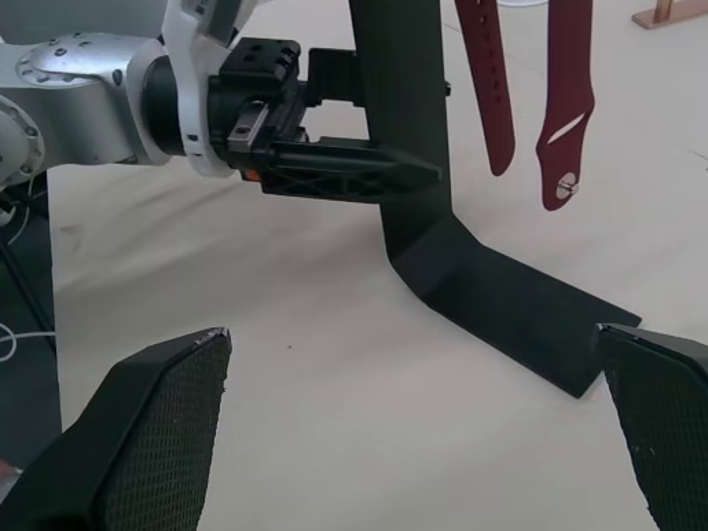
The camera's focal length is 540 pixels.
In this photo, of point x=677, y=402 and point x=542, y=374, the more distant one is point x=542, y=374.
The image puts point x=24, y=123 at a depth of 25.1cm.
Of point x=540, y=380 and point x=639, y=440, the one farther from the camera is point x=540, y=380.
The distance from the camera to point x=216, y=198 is 37.6cm.
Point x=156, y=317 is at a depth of 30.3cm.
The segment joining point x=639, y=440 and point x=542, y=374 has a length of 15.2cm.
